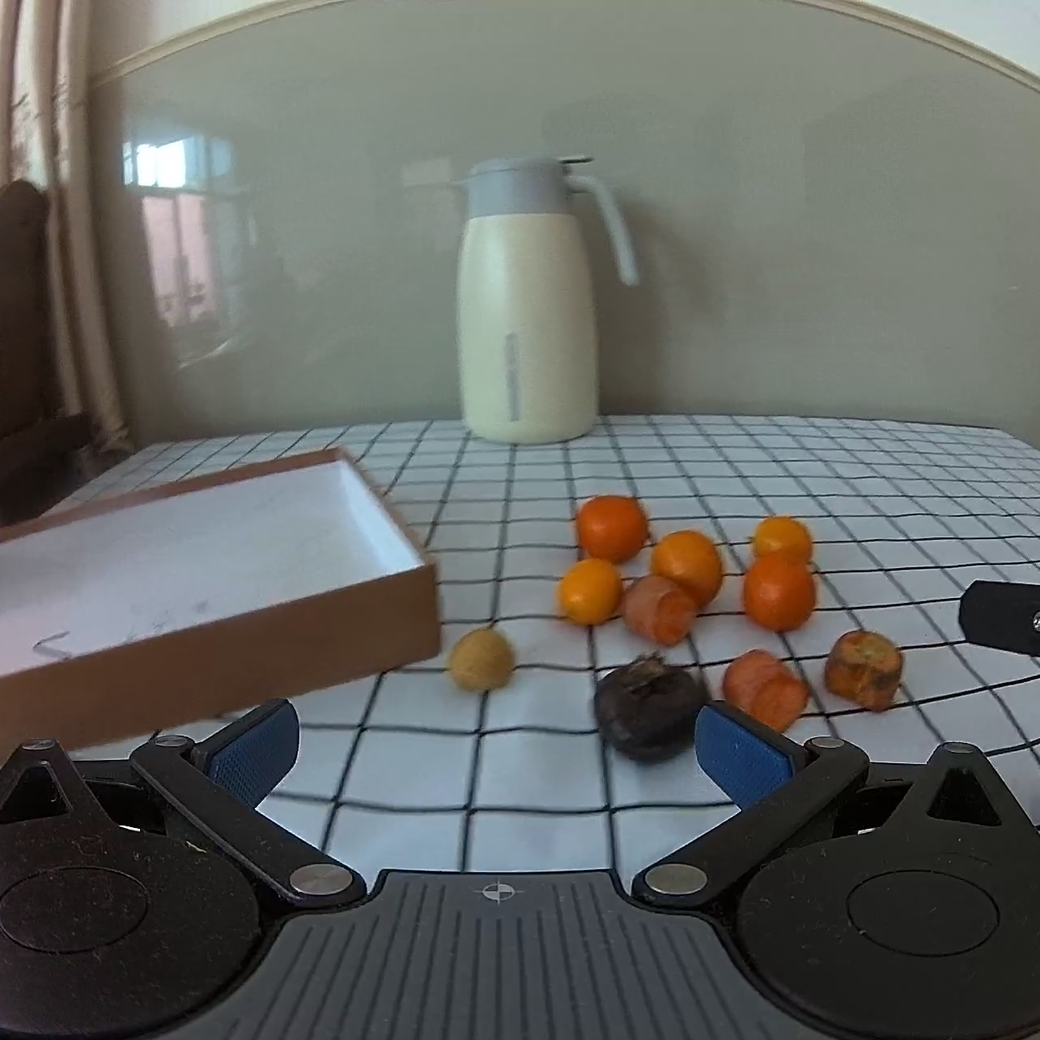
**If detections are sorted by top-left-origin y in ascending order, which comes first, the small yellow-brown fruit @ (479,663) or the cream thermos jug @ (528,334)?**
the cream thermos jug

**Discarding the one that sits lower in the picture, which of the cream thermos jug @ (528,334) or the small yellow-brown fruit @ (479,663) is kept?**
the cream thermos jug

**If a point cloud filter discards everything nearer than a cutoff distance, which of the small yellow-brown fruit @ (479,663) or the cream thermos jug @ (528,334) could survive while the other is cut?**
the cream thermos jug

